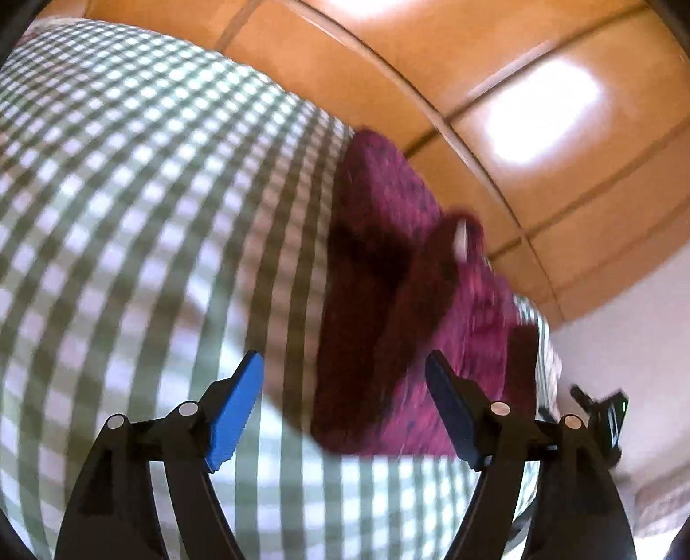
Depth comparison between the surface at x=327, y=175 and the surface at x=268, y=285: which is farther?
surface at x=327, y=175
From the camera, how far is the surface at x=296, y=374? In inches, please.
6.7
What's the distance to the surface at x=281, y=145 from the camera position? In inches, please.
10.8
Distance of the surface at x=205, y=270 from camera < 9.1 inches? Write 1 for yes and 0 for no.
1
